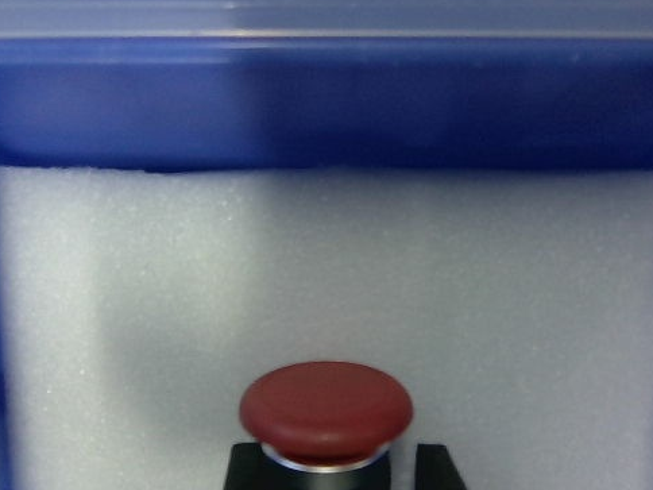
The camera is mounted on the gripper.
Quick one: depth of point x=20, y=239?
18.1 cm.

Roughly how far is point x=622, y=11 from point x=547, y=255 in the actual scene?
7.1 cm.

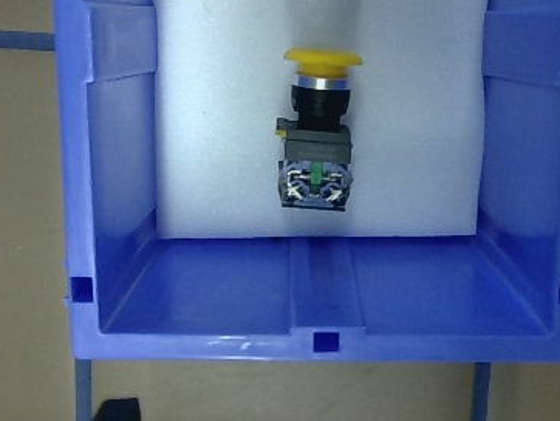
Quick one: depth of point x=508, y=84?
33.3 cm.

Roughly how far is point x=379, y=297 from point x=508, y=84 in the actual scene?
11.8 cm.

